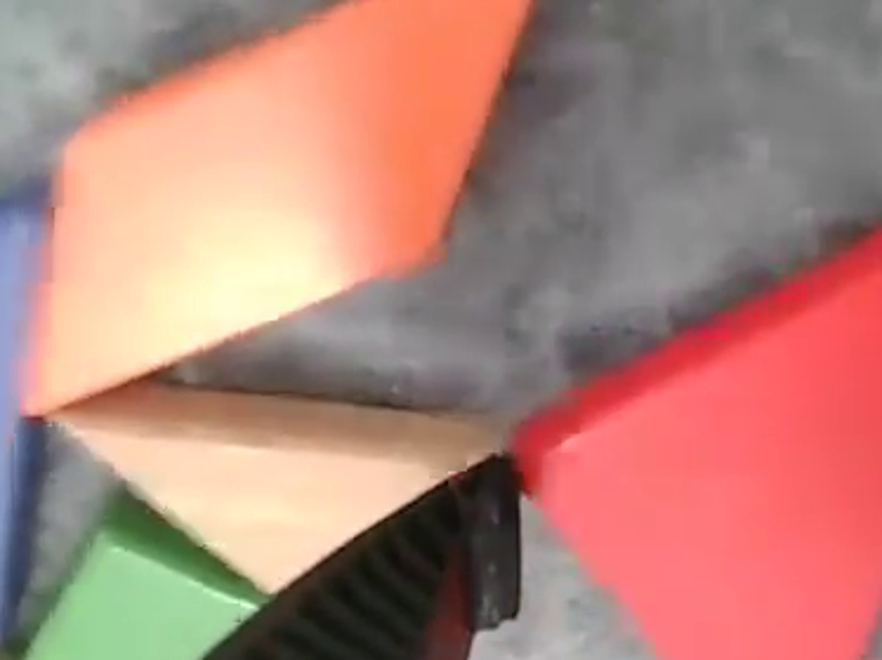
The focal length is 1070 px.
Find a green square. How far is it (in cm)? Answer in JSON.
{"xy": [147, 602], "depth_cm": 13.4}
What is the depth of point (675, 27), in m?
0.103
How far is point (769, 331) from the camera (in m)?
0.111
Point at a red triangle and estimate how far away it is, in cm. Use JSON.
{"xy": [739, 479], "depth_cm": 12.0}
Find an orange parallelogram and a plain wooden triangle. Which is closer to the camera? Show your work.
Orange parallelogram: at (288, 173), depth ≈ 10.1 cm
Plain wooden triangle: at (274, 479), depth ≈ 12.4 cm
Comparison: 10.1 < 12.4
Closer: orange parallelogram
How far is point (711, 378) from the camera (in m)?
0.114
